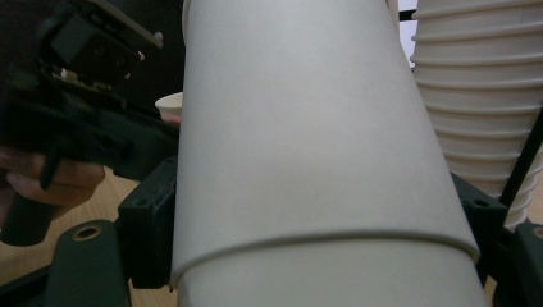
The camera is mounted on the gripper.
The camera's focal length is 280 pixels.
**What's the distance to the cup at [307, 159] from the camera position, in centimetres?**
about 4.9 cm

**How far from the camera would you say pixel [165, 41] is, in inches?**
about 43.7 in

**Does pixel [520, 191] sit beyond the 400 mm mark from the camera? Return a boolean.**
false

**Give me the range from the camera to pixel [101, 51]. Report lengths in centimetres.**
about 16.4 cm

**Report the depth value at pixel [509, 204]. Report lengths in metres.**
about 0.176 m

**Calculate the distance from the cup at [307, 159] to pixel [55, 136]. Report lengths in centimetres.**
about 15.2 cm

